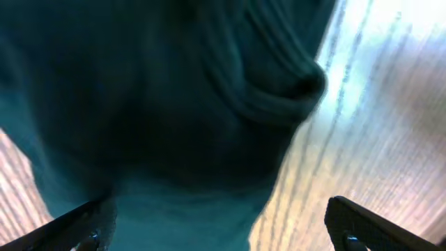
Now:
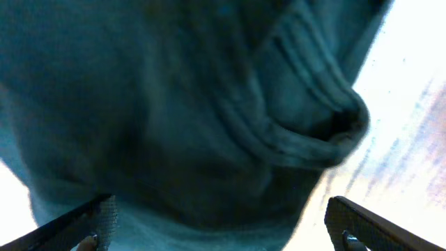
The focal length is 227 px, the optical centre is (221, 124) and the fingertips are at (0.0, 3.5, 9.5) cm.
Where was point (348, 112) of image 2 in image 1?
[309, 78]
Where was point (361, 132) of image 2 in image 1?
[319, 92]
